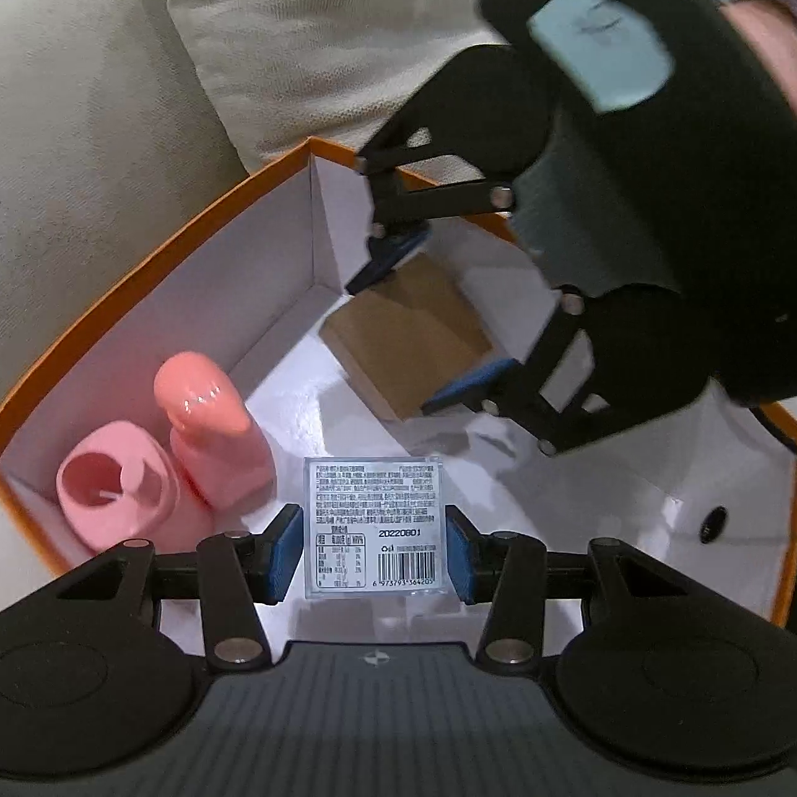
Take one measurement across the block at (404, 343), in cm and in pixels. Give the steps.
Real size ≈ 6.5 cm
Opposite edges: (349, 379), (470, 301)
Apparent size = sqrt((470 - 349)^2 + (379 - 301)^2) = 144 px
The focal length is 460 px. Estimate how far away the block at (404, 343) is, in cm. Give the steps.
Depth = focal length * real size / apparent size = 460 * 6.5 / 144 = 20.8 cm
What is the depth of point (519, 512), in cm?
22.9
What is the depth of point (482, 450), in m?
0.243
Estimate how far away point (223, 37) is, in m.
0.198
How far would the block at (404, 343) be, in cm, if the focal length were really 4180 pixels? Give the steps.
Depth = focal length * real size / apparent size = 4180 * 6.5 / 144 = 188.7 cm
